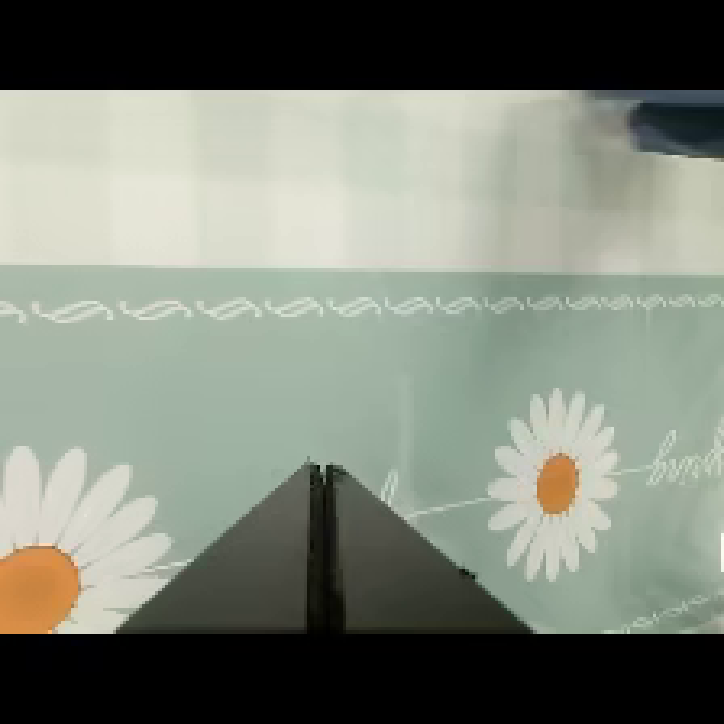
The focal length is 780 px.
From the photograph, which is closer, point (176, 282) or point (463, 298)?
point (176, 282)

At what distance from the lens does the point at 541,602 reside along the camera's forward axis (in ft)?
1.587

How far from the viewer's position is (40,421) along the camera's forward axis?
0.309 m

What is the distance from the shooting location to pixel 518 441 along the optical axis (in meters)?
0.462

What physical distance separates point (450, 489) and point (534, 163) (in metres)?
0.196

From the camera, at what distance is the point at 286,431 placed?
373 millimetres

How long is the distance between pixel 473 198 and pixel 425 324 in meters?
0.077

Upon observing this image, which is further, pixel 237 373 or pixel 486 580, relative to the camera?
pixel 486 580

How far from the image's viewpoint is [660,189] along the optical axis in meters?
0.521

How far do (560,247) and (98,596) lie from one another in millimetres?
326

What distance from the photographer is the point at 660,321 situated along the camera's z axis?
531 millimetres

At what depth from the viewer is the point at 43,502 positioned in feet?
1.022

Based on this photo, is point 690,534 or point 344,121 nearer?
point 344,121

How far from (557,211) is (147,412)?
0.278 meters

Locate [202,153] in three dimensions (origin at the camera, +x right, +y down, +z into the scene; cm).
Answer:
(-5.9, -9.7, 34.0)

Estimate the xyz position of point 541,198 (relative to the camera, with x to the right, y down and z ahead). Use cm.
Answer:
(12.1, -10.4, 45.9)

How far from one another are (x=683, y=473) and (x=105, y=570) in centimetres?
41.6

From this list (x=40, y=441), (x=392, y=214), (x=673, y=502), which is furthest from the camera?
(x=673, y=502)

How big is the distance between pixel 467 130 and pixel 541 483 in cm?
21.4

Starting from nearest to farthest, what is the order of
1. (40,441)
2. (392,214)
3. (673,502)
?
(40,441) < (392,214) < (673,502)

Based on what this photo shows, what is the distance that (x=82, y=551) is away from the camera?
32.1 cm

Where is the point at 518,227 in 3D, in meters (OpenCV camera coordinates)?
(0.105, -0.085, 0.451)

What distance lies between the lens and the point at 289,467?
14.78 inches
